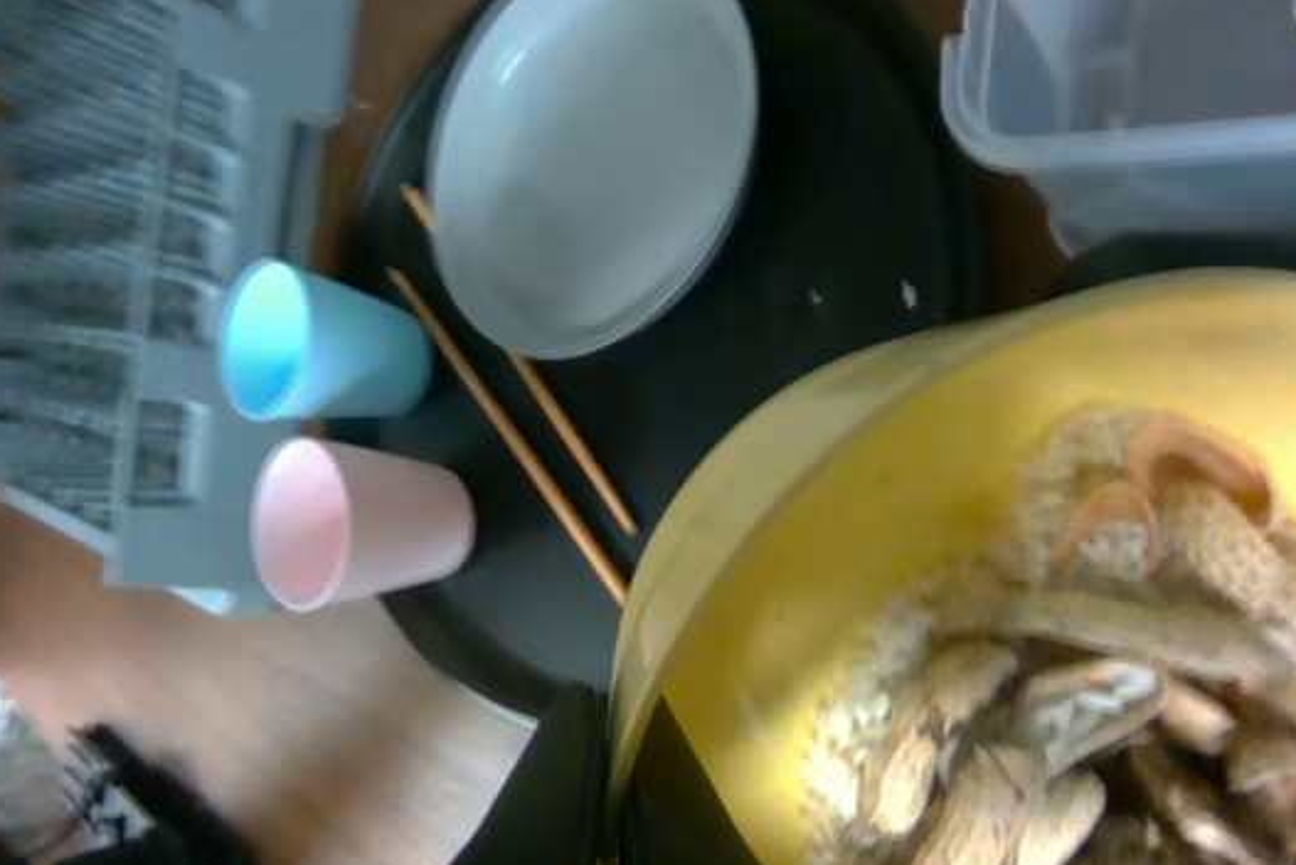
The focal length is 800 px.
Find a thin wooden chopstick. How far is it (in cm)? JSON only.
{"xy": [543, 479], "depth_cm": 37.8}
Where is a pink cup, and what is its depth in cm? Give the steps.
Location: (360, 521)
Opposite edges: (252, 524), (474, 524)
Span in pixels = 474 - 252 = 222 px
Actual span: about 10.4 cm
Depth = focal length * actual span / span in pixels = 800 * 10.4 / 222 = 37.5 cm
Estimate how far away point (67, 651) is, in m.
0.732
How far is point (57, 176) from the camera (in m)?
0.658
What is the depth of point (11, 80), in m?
0.696
